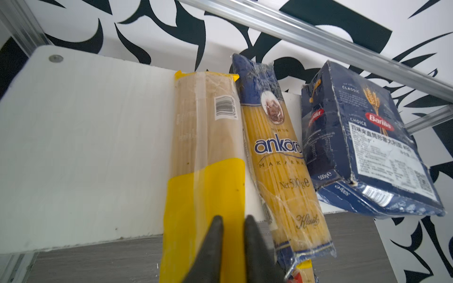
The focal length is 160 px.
Operator: How much does the wrist need to advance for the fingertips to be even with the barcode pack @ column 367, row 168 in cm? Tell me briefly.
Robot: I'd say 8.2 centimetres.
Operator: Horizontal alignment with the barcode pack @ column 367, row 168 requires moving which way, left or right? Tell me briefly.
Robot: The barcode pack @ column 367, row 168? right.
